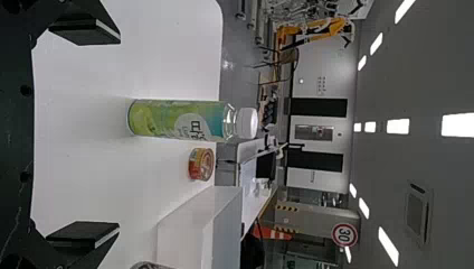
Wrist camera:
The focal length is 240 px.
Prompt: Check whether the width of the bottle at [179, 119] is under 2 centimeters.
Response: no

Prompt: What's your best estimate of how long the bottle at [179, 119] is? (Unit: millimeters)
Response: around 181 millimeters

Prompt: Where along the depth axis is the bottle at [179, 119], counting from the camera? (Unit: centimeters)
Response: around 31.5 centimeters

